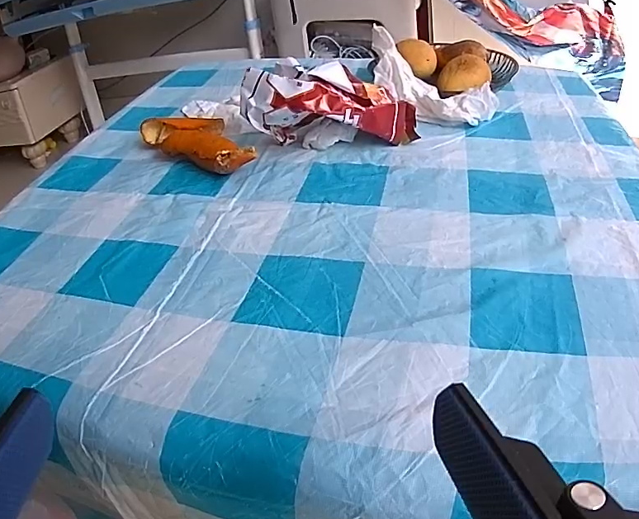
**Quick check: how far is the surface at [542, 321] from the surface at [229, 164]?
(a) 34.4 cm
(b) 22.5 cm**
(b) 22.5 cm

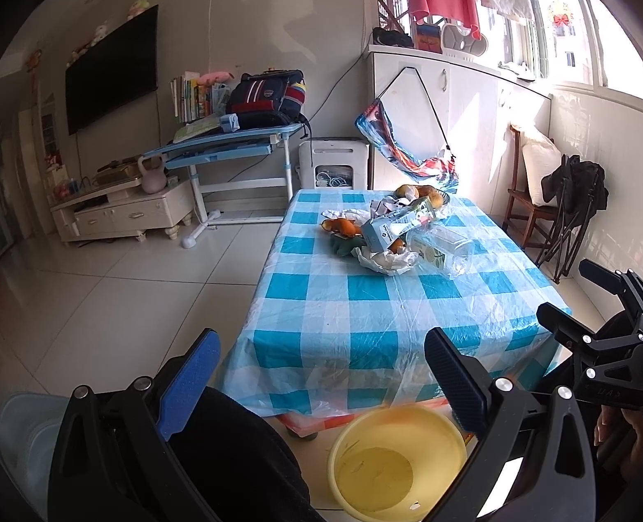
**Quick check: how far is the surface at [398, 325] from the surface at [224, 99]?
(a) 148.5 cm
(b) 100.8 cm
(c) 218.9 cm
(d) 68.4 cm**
(a) 148.5 cm

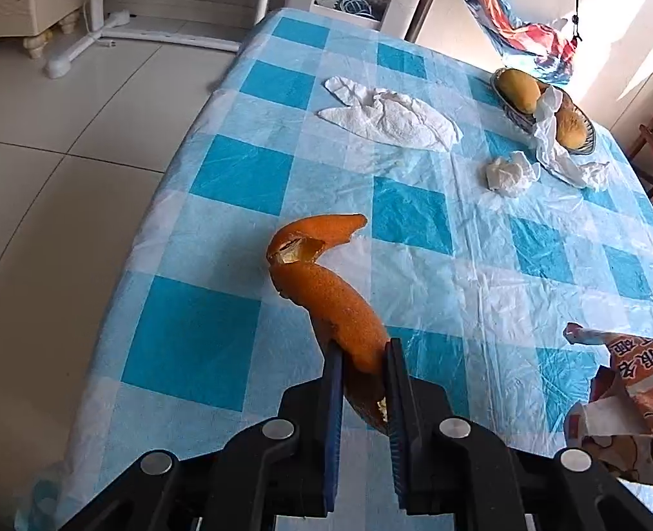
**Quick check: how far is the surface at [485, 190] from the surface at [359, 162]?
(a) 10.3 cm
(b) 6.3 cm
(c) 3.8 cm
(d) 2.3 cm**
(a) 10.3 cm

